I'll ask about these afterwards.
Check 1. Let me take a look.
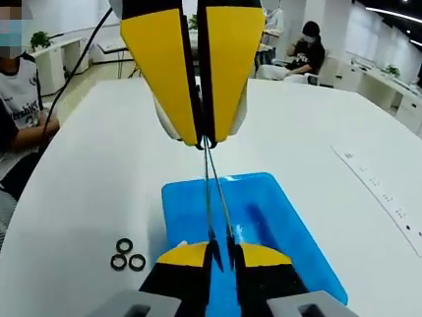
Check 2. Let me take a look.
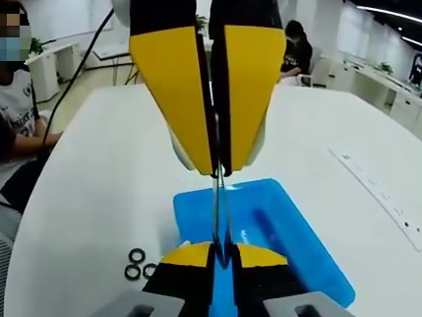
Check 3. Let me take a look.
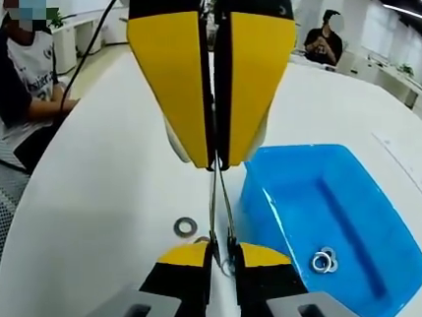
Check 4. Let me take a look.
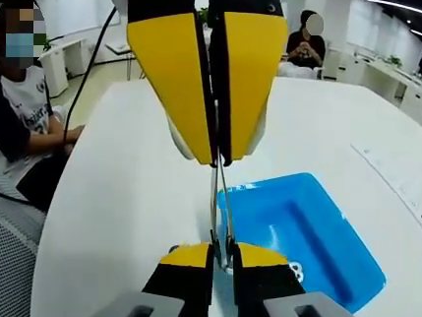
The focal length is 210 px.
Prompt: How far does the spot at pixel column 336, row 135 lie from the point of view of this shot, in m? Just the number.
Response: 0.411

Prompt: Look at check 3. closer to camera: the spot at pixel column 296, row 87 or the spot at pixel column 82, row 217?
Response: spot at pixel column 82, row 217

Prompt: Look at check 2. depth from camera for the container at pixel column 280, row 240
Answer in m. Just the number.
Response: 0.218

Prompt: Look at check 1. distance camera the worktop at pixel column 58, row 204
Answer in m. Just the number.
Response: 0.221

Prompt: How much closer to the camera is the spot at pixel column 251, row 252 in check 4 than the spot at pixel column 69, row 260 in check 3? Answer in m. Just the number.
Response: 0.036

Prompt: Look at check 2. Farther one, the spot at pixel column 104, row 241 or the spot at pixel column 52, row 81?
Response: spot at pixel column 52, row 81

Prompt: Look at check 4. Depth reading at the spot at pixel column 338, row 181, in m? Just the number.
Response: 0.296

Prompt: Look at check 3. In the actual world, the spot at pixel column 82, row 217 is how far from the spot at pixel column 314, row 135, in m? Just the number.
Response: 0.326

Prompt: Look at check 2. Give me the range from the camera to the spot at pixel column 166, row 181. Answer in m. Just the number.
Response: 0.297

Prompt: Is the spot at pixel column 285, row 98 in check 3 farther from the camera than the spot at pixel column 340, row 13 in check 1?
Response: No

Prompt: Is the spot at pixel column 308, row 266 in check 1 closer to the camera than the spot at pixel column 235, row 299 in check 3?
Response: No

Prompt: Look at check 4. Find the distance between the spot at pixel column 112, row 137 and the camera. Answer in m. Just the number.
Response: 0.373

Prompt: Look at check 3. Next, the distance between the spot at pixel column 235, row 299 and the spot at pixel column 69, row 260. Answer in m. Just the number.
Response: 0.133

